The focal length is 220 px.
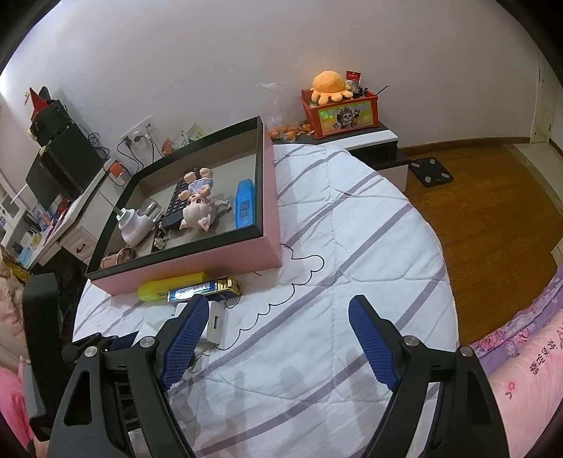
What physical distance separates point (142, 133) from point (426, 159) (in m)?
1.788

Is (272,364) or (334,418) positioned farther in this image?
(272,364)

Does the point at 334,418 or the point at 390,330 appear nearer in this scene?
the point at 390,330

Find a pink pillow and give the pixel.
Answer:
(521, 381)

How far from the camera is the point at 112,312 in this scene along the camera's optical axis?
237 mm

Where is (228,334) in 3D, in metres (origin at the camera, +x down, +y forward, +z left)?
(0.082, 0.177, 0.043)

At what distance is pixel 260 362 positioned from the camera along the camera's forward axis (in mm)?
153

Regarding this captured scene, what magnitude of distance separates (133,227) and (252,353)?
0.256 metres

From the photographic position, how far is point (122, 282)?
22.4 cm

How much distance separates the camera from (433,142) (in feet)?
3.709

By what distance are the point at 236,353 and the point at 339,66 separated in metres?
1.189

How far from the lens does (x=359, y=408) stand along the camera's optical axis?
109 mm

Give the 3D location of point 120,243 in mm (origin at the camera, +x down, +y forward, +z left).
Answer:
(3, 304, 271)

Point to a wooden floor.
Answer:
[493,197]

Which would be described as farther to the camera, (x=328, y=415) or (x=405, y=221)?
(x=405, y=221)

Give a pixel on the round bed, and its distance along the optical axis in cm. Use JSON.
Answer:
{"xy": [369, 247], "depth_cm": 18.2}

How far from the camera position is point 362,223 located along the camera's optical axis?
199mm

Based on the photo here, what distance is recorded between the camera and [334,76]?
710mm

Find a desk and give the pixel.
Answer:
(70, 218)

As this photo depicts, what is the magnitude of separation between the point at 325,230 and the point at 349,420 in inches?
6.66

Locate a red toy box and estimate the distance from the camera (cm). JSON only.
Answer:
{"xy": [341, 113], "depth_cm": 79.8}

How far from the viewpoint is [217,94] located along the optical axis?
868 mm
